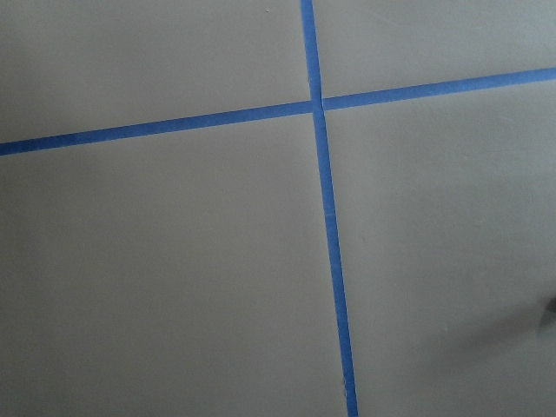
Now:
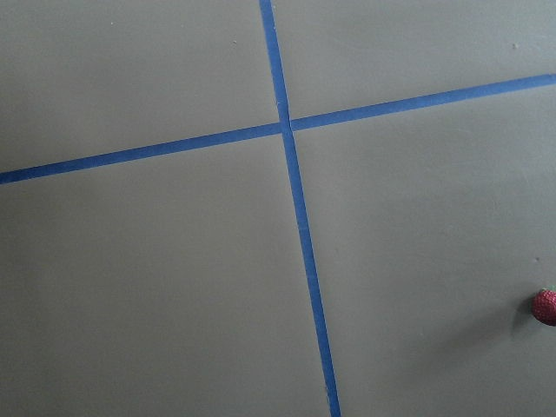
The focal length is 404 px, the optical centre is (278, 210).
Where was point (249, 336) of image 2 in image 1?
[267, 325]
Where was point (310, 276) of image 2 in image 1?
[334, 265]
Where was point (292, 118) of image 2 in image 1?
[324, 97]
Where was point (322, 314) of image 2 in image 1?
[345, 305]
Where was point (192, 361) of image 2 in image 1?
[206, 349]
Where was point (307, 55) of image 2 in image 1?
[344, 28]
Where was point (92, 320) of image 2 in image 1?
[102, 302]
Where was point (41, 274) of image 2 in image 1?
[49, 253]
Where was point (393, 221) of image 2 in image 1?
[425, 211]
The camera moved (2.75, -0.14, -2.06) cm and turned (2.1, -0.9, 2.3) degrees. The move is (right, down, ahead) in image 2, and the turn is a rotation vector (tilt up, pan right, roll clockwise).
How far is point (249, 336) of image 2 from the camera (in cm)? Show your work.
Same point in image 1: (267, 325)
Lens distortion: small
With the camera's turn undone = (267, 325) rotated by (-2.1, 0.9, -2.3) degrees = (278, 341)
Disparity in x = 278 − 249 = 29 px
Pixels from centre = 278 − 278 = 0 px
Depth = (focal length × move right − pixels from centre × move ahead) ÷ disparity = (404 × 2.75 − 0 × (-2.06)) ÷ 29 = (1111 − 0) ÷ 29 = 1111 ÷ 29 = 38.3 cm
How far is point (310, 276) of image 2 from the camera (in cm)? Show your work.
Same point in image 1: (334, 265)
Lens distortion: small
With the camera's turn undone = (334, 265) rotated by (-2.1, 0.9, -2.3) degrees = (343, 278)
Disparity in x = 343 − 310 = 33 px
Pixels from centre = 343 − 278 = 65 px
Depth = (focal length × move right − pixels from centre × move ahead) ÷ disparity = (404 × 2.75 − 65 × (-2.06)) ÷ 33 = (1111 − (-133.9)) ÷ 33 = 1244.9 ÷ 33 = 37.7 cm
